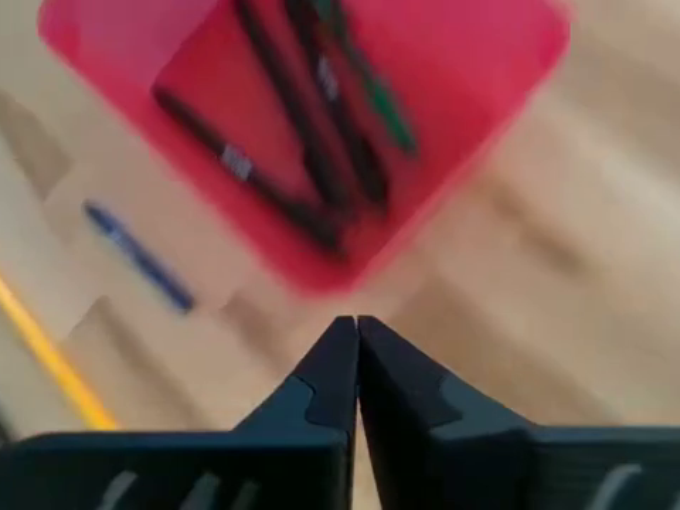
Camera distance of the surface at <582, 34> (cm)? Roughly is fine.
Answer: Around 21cm.
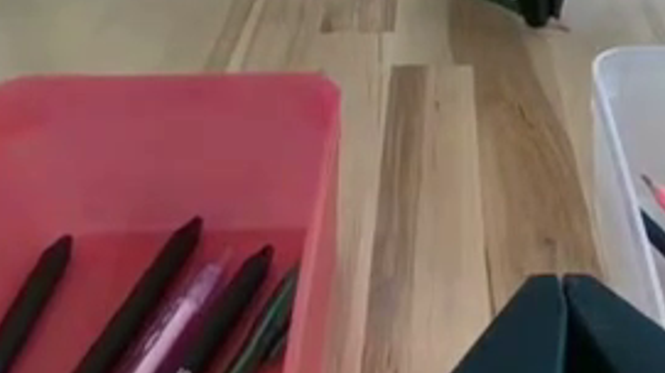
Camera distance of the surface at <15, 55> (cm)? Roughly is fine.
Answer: Around 47cm.
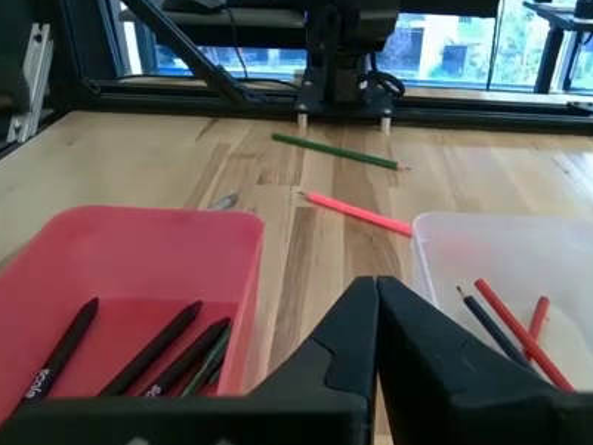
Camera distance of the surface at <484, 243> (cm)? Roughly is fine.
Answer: Around 31cm.
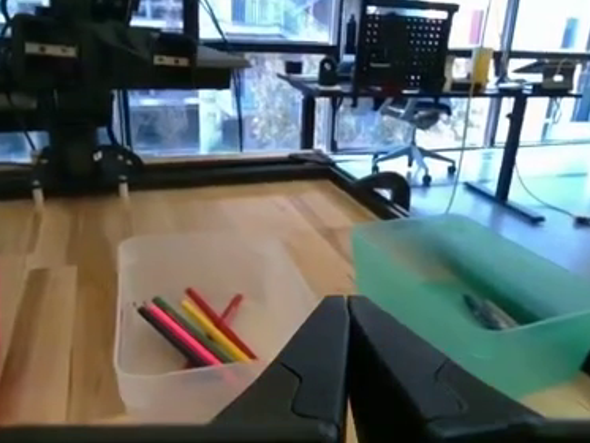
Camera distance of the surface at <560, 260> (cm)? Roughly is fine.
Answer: Around 267cm.
